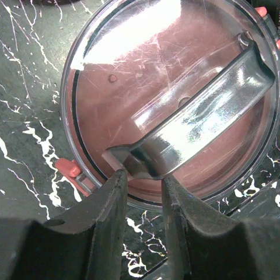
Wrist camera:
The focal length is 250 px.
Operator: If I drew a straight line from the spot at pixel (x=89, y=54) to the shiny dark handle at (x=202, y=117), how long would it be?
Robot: 71mm
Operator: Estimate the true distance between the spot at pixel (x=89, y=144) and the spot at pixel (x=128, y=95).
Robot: 37mm
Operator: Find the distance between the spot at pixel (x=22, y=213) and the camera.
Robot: 329mm
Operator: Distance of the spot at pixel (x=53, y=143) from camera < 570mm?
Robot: yes
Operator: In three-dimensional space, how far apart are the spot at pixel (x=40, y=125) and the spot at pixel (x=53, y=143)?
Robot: 27mm
